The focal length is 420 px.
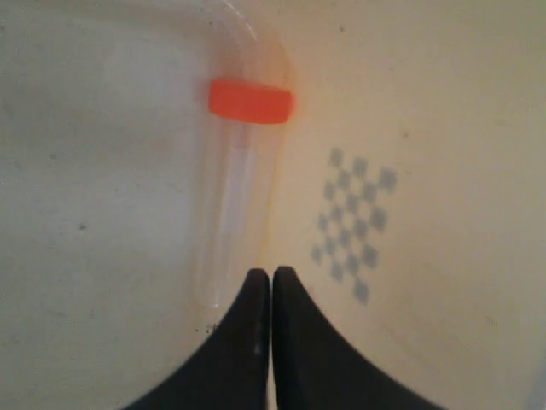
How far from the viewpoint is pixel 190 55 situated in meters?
0.173

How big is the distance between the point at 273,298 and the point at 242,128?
4.15 inches

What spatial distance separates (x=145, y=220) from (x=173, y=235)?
0.014 metres

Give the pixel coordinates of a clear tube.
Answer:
(234, 205)

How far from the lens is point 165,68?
171 millimetres

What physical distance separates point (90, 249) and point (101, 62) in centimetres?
7.7

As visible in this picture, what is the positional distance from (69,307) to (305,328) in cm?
13.7

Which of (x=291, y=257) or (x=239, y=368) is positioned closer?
(x=239, y=368)

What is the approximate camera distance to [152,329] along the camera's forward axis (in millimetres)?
199

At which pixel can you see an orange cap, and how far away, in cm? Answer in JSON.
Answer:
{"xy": [251, 100], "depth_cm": 16.9}

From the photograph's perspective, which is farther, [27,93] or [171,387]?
[27,93]

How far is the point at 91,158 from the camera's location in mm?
170

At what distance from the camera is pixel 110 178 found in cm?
17.4

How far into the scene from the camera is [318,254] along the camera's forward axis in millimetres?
165

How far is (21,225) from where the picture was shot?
0.546 feet

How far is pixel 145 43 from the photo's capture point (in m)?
0.166

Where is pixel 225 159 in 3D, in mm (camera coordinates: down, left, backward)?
(-13, 21, -190)

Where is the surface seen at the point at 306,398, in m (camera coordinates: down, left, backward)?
(0.030, -0.005, -0.060)
